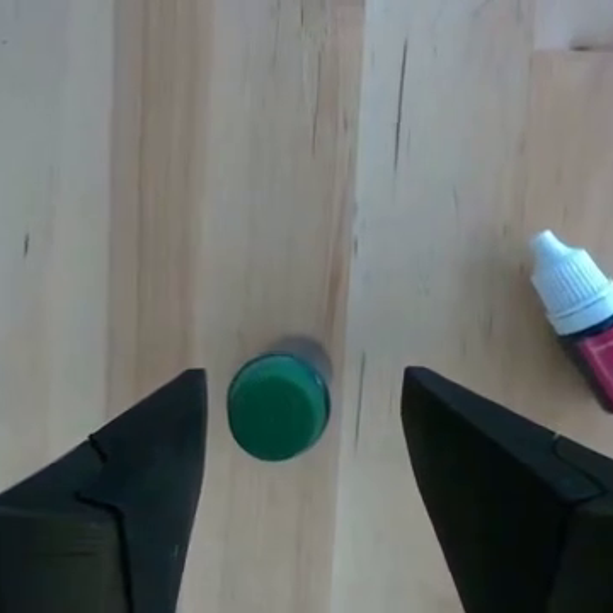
Hit the white cap at column 583, row 298 sideways toward the farthest side edge of the frame. Which way is that, right or left? Left.
Seen from the wrist camera, if the white cap at column 583, row 298 were carried over to a box held by the gripper, which way would the white cap at column 583, row 298 move, left or right? Left.
